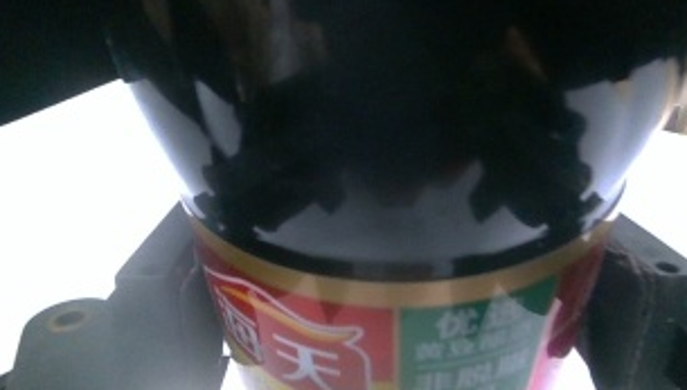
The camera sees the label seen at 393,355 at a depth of 59 mm.
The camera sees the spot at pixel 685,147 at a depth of 335 mm.
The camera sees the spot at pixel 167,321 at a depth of 72 mm.
